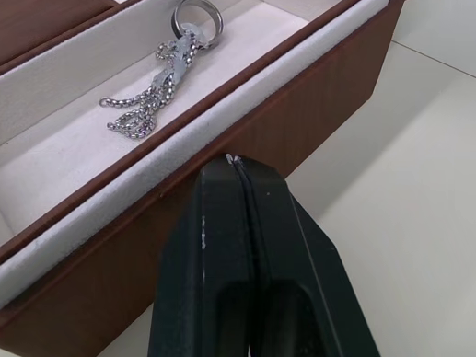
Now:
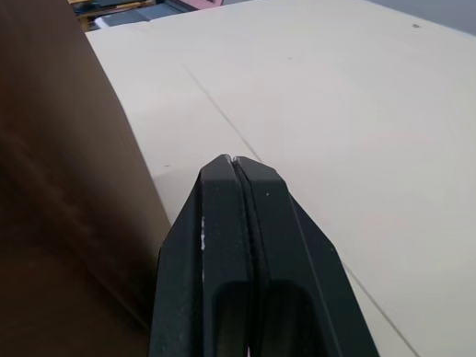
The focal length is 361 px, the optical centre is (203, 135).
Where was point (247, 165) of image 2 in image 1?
on the gripper
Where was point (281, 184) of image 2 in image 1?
on the gripper
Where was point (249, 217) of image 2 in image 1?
on the gripper
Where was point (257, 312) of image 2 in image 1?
on the gripper
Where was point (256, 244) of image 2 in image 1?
on the gripper
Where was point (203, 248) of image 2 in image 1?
on the gripper
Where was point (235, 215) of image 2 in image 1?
on the gripper
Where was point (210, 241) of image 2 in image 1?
on the gripper
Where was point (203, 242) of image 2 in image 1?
on the gripper
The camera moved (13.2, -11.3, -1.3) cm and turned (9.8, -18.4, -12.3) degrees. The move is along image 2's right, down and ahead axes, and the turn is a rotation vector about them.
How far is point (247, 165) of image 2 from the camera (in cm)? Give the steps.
Match in image 1: it moves with the camera, so can't triangulate
Estimated depth: about 8.4 cm
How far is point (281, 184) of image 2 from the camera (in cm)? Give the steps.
Match in image 1: it moves with the camera, so can't triangulate
Estimated depth: about 7.4 cm
